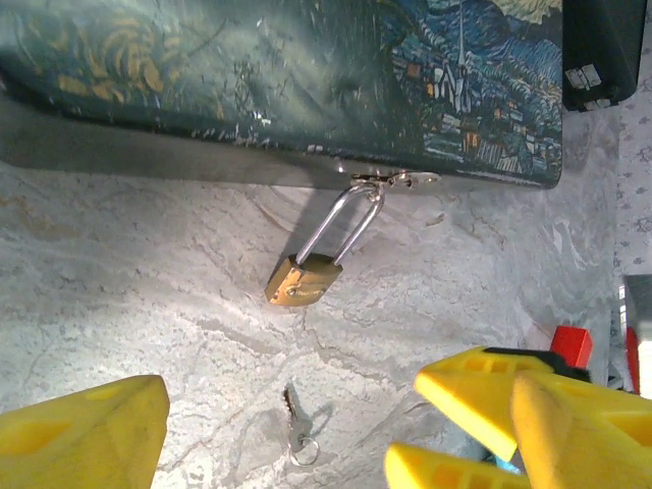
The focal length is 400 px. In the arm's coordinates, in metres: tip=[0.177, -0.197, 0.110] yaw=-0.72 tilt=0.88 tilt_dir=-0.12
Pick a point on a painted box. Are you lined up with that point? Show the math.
Painted box: pixel (255, 71)
Where the gripper would land if lowered straight down: (164, 329)
Gap right in the picture ≈ -0.014 m (measured in the arm's xy plane; from this camera angle, the point appears right of the landing spot)
Gap up in the picture ≈ 0.075 m
Picture right, in the arm's axes = (cos(yaw), sin(yaw)) = (cos(-0.72), sin(-0.72)) = (0.752, -0.659)
Picture up, in the arm's axes = (-sin(yaw), cos(yaw)) = (0.659, 0.752)
Move = gap right × picture right + gap up × picture up = -0.014 × (0.752, -0.659) + 0.075 × (0.659, 0.752) = (0.039, 0.066) m
Goal = tip + move = (0.177, -0.197) + (0.039, 0.066) = (0.216, -0.131) m
Length of the move = √(0.039² + 0.066²) = 0.077 m
Lined up (within 0.02 m)? 0.077 ≥ 0.02, so no
